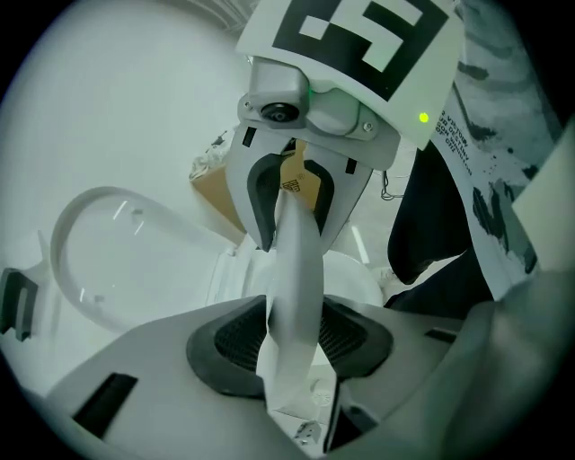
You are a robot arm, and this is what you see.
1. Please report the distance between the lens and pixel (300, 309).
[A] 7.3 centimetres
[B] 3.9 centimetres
[A] 7.3 centimetres
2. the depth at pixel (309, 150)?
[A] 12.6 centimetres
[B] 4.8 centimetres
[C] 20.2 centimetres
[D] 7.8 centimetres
[D] 7.8 centimetres
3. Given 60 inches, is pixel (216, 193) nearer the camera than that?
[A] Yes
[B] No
[A] Yes
